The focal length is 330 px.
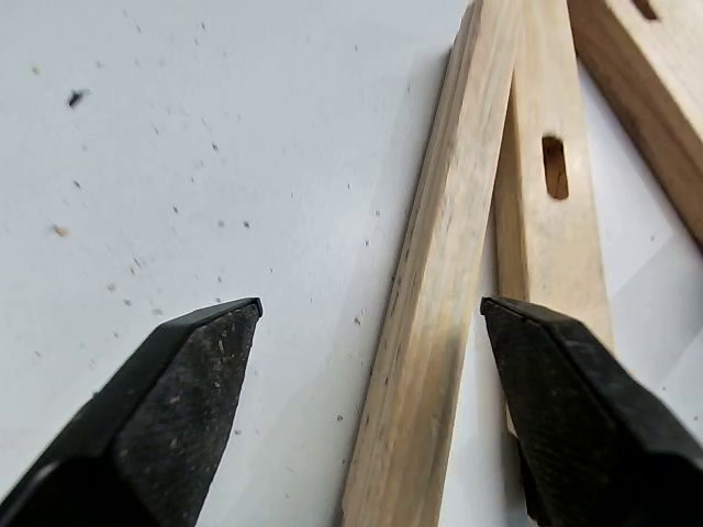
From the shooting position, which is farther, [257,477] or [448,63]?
[448,63]

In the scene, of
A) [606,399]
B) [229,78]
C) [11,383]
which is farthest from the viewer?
[229,78]

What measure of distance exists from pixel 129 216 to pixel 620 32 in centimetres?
24.0

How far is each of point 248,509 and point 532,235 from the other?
13.7 centimetres

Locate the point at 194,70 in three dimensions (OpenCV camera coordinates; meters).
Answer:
(-0.072, -0.093, 0.145)

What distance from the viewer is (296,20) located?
165mm

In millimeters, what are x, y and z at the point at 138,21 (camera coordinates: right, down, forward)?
(-99, -118, 147)

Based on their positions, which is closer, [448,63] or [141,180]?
[141,180]

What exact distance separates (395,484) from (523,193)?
0.374 feet

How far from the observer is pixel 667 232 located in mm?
169

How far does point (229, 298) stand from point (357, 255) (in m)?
0.05

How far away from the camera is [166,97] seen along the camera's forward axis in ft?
0.46

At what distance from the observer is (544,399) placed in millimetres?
66

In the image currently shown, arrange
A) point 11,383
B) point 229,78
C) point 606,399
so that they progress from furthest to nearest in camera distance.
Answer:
point 229,78 → point 11,383 → point 606,399

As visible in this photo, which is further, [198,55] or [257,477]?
[198,55]

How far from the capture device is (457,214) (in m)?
0.11

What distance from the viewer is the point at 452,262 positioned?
0.11m

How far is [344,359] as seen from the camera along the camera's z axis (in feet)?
0.40

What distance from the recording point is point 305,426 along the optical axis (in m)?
0.11

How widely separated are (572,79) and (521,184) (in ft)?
0.21

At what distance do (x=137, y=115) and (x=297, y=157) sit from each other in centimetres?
6.5

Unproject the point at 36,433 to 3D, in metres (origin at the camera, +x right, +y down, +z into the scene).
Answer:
(-0.098, 0.045, 0.100)

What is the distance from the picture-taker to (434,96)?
16.7cm
